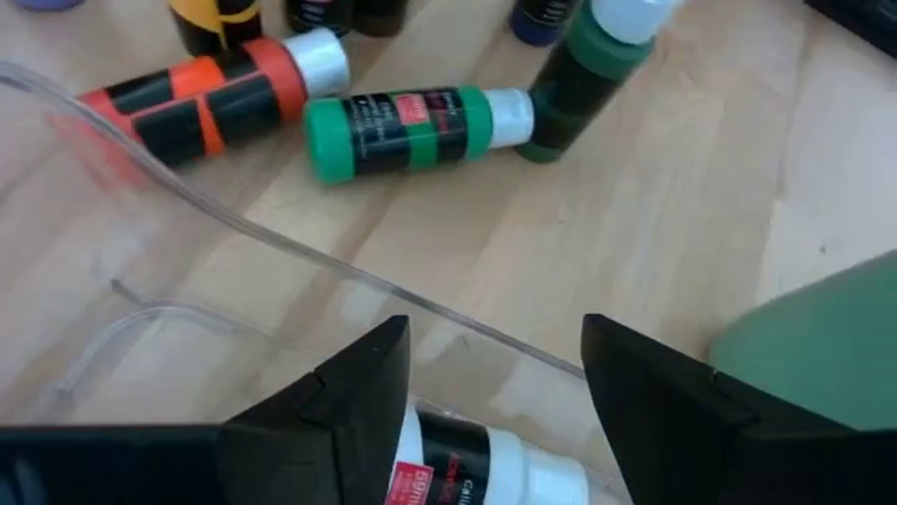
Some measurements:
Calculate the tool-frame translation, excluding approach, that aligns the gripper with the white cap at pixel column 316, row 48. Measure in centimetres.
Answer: left by 6.8 cm; up by 7.0 cm
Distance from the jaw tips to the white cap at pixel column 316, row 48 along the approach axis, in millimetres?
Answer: 113 mm
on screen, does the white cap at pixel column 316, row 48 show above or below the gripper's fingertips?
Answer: above
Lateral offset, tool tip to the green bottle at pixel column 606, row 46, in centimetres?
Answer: right by 4.7 cm
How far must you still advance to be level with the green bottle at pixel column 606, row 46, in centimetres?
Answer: 8.9 cm
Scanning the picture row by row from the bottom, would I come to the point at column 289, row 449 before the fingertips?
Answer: yes
